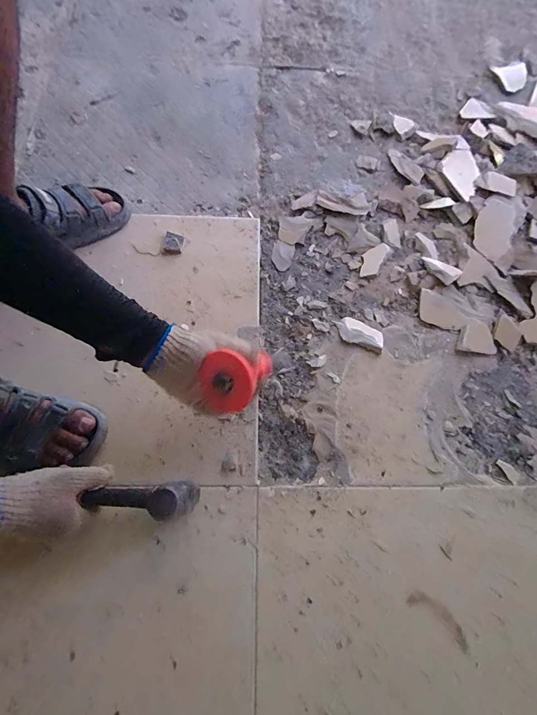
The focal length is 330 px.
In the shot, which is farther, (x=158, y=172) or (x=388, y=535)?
(x=158, y=172)

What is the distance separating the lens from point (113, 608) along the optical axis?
0.420 metres

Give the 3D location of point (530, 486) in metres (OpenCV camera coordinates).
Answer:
(0.389, 0.192, 0.498)

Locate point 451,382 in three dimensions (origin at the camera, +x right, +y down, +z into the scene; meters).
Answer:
(0.306, 0.041, 0.558)

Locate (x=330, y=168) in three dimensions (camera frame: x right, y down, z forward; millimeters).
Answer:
(135, -414, 731)

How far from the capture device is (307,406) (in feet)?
1.764

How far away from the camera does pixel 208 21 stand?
2.900ft

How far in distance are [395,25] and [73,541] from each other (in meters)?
1.391

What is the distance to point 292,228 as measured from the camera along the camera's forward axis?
2.166 ft

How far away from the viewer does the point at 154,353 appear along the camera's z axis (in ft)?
1.303

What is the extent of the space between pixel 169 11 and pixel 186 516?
1219 millimetres

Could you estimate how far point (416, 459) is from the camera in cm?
50.5

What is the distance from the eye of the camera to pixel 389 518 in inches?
18.76

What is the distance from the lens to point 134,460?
0.489 metres

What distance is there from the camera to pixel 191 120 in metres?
0.748

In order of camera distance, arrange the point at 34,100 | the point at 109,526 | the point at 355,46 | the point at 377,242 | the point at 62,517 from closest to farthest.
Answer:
the point at 62,517 → the point at 109,526 → the point at 377,242 → the point at 34,100 → the point at 355,46

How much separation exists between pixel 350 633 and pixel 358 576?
0.063 metres

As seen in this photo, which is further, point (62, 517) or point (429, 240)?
point (429, 240)

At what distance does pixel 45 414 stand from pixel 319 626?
0.457 m

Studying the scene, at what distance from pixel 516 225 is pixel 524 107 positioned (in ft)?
1.136

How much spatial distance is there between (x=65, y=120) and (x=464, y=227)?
2.895 feet

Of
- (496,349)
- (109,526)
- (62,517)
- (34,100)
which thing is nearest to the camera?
(62,517)
